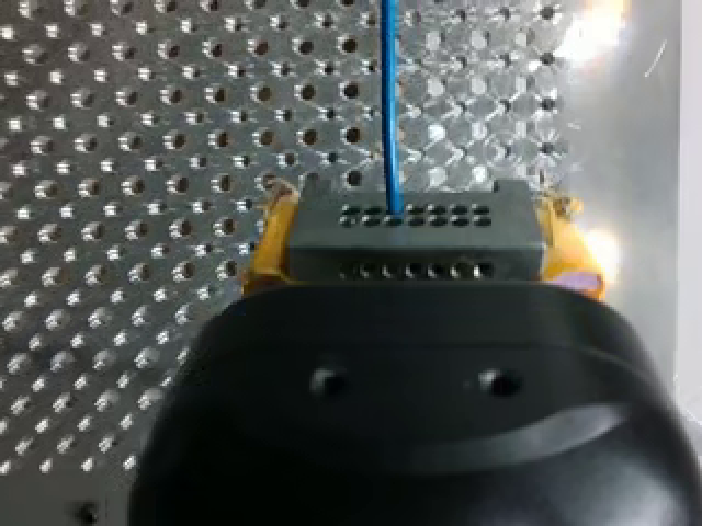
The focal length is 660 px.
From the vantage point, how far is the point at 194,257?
12.33 inches

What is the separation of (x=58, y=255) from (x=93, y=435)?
87mm

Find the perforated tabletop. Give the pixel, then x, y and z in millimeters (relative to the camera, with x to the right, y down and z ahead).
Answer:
(95, 165), at (-117, -45, 311)

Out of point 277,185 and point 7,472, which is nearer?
point 277,185

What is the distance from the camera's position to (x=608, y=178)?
0.30 meters

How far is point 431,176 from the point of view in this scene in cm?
30.5

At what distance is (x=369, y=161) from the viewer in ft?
1.00

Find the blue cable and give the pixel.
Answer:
(389, 99)

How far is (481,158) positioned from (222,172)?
0.394ft

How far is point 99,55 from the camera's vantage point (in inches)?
12.06

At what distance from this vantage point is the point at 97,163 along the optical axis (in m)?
0.31

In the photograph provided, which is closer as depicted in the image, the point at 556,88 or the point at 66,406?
the point at 556,88

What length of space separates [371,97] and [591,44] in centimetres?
10.3

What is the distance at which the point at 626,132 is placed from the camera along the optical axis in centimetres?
29.8

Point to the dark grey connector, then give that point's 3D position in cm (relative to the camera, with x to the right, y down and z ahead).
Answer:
[413, 250], at (1.1, -0.2, 11.8)

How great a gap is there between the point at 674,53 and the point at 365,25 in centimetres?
14.2

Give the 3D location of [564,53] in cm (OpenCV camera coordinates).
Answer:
(9.8, -9.6, 29.6)

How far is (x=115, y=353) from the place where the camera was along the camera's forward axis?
31.9cm

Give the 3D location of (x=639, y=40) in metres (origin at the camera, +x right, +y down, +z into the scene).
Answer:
(0.132, -0.102, 0.294)
